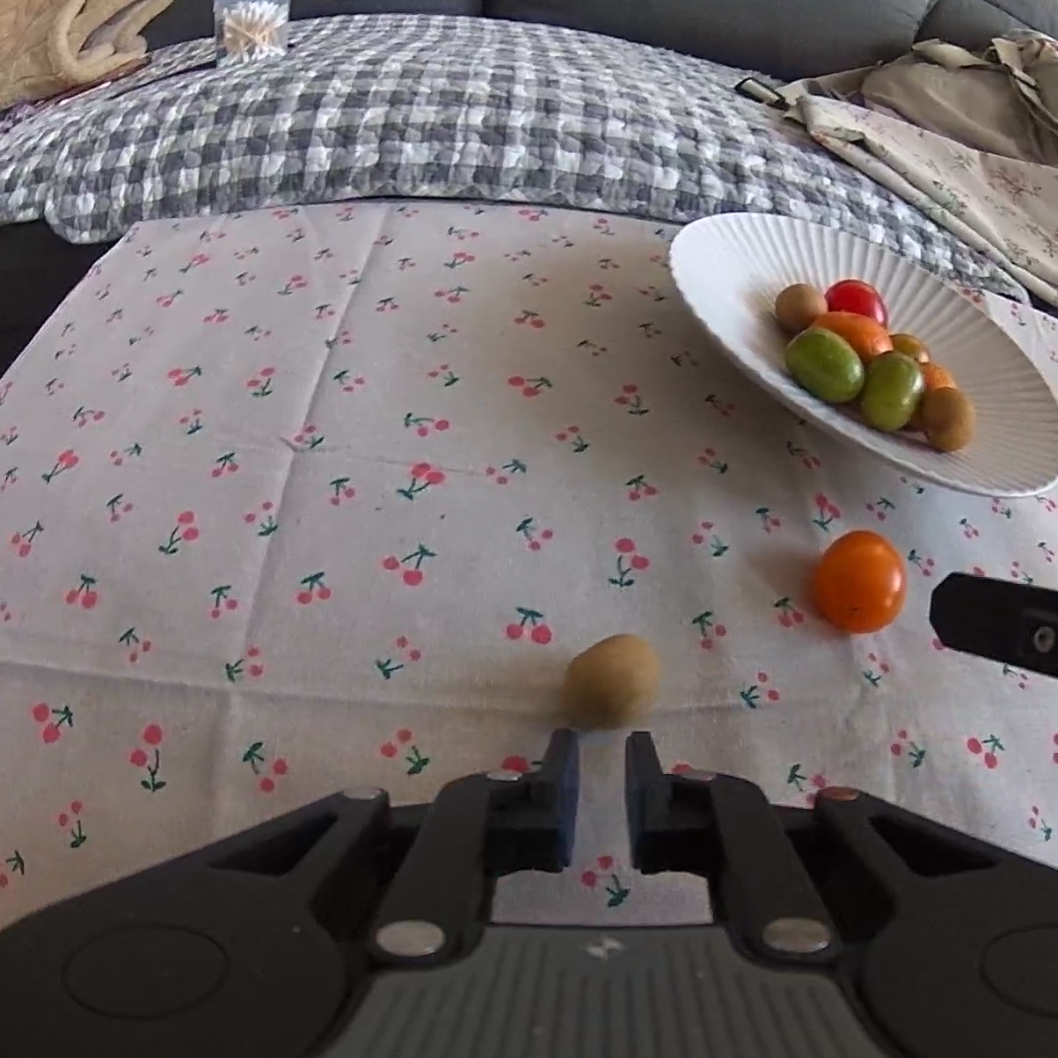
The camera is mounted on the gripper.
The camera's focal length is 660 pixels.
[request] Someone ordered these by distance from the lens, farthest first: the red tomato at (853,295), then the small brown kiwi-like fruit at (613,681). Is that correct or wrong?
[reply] correct
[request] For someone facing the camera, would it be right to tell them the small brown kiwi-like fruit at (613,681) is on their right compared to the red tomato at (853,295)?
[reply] yes
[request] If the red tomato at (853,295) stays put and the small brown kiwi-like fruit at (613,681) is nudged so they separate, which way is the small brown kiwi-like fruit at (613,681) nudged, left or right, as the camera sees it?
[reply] left
